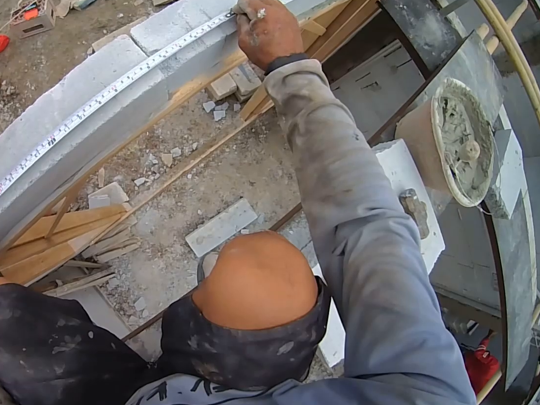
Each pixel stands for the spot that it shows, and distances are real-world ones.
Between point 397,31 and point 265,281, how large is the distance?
3.553 ft

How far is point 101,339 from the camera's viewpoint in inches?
12.56

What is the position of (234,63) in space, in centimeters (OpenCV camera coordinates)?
(-5.2, -24.3, 49.1)

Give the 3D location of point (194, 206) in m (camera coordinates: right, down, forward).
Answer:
(-0.639, 0.038, 2.521)

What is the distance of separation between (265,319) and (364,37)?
72.70 inches

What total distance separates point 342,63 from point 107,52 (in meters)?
2.030

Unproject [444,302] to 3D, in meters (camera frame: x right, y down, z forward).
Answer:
(1.942, 1.010, 2.721)

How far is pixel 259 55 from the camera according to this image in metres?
0.336

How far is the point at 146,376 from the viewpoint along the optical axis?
0.372 m

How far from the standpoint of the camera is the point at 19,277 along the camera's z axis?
1026 mm

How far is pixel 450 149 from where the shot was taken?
2.155 feet

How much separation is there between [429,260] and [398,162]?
0.252 metres

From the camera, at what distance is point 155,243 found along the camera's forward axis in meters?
2.453

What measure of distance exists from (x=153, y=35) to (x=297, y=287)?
1.152 feet

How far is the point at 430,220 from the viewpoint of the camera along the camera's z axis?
66.5 cm

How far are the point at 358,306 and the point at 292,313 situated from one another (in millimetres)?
67

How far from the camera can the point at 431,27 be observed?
2.978ft

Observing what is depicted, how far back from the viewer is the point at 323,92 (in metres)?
0.330
